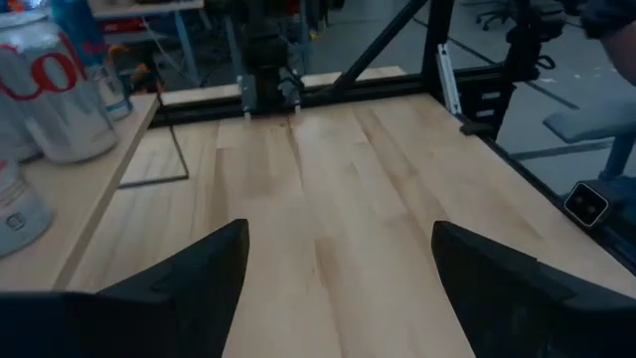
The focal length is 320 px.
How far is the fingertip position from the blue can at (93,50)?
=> 37.1 centimetres.
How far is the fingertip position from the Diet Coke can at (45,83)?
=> 29.6 centimetres.
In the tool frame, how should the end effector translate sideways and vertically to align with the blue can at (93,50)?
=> Left 25.0 centimetres, up 7.2 centimetres.
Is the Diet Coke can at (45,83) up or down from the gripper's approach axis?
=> Up.
